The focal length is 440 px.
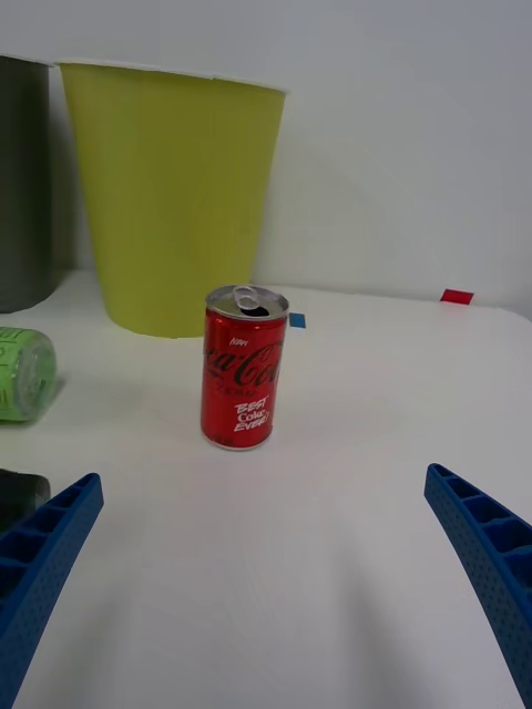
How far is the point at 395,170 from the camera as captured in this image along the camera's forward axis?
529 millimetres

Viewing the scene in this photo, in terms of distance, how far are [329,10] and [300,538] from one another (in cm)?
50.4

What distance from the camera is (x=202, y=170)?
0.36 metres

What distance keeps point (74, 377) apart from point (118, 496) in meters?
0.14

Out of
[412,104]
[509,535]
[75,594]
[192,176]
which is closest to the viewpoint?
[509,535]

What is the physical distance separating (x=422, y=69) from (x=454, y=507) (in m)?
0.52

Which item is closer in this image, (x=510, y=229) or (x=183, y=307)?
(x=183, y=307)

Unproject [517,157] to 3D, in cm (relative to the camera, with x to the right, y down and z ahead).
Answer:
(30.9, -24.2, 52.6)

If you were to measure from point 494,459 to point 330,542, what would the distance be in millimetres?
162

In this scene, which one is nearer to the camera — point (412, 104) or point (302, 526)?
point (302, 526)

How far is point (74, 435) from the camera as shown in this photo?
0.30 metres

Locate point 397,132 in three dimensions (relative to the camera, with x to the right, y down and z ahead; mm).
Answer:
(156, -262, 507)

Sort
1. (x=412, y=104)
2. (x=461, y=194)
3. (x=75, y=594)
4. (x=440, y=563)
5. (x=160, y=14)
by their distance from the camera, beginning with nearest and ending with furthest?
(x=75, y=594) → (x=440, y=563) → (x=160, y=14) → (x=412, y=104) → (x=461, y=194)

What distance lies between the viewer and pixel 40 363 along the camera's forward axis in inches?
12.03

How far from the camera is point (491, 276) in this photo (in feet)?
1.99

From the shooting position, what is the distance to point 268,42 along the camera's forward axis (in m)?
0.46

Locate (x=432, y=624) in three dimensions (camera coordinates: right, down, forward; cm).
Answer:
(8.3, 13.3, 21.3)

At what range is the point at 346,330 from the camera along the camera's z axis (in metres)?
0.50

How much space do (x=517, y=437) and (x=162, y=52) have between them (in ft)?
1.68

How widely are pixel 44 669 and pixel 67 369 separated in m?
0.24

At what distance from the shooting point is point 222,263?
41.9cm

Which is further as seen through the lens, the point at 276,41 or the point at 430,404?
the point at 276,41

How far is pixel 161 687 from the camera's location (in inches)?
7.02
